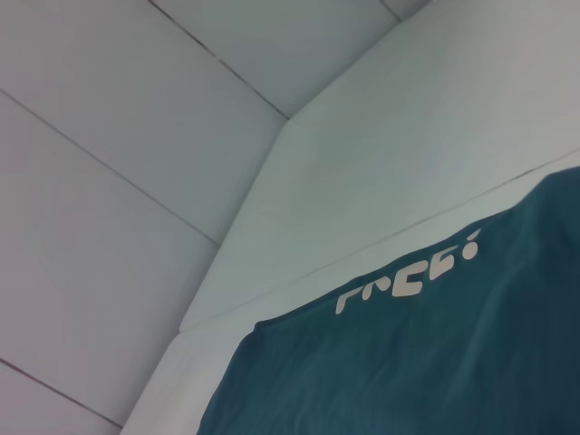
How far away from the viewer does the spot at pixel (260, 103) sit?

Roughly 1271 millimeters.

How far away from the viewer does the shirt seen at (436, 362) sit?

Roughly 386 millimeters.

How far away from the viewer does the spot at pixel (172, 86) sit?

Roughly 1156 millimeters.

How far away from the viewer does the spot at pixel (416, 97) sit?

Roughly 746 millimeters.

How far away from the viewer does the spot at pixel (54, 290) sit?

Roughly 915 millimeters.

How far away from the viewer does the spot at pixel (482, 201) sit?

Roughly 469 millimeters.

